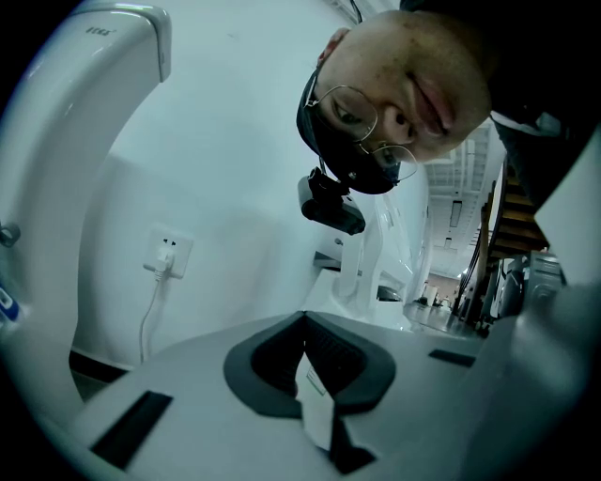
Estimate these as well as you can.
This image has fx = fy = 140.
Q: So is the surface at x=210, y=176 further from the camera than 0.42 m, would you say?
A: No.
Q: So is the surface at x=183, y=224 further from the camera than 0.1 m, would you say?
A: Yes.
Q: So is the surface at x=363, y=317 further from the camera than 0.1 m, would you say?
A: Yes.
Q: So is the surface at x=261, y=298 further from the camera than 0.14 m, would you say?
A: Yes.
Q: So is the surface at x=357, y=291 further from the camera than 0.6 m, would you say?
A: No.
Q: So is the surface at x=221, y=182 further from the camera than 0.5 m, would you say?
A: No.
